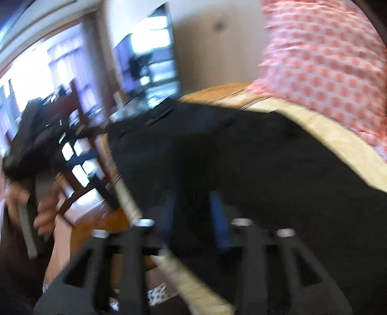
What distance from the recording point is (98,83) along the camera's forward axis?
93.06 inches

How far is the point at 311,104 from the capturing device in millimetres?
289

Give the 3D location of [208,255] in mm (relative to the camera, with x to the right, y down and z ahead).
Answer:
(13, 81, 104)

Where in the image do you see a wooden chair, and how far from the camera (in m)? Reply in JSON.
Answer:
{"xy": [82, 156], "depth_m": 0.217}

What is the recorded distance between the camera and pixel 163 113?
0.31m

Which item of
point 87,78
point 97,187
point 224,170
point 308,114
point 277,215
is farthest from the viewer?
point 87,78

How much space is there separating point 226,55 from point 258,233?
0.75 meters

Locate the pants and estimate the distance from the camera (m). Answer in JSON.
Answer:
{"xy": [254, 158], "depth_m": 0.185}

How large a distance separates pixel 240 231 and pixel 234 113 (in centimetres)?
24.4

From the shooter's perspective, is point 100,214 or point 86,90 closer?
point 100,214

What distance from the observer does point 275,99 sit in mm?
375

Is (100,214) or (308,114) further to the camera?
(100,214)

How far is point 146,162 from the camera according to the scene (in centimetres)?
20.0

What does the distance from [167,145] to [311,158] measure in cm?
21.3

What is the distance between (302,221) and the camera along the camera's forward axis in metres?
0.11

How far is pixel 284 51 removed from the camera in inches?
11.54

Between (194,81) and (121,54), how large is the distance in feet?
3.53

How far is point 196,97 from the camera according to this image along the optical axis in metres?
0.46

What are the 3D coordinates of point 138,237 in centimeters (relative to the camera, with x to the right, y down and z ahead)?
(-2.7, 3.9, 6.3)
